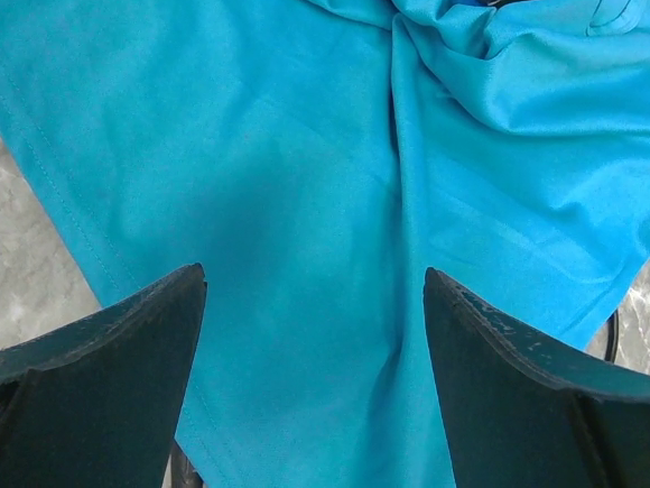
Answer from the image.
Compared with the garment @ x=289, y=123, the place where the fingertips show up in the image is lower.
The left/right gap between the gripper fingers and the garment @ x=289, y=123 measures 2.0 cm left.
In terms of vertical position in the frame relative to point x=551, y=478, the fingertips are further up.
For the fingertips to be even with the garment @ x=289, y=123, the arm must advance 13.7 cm.
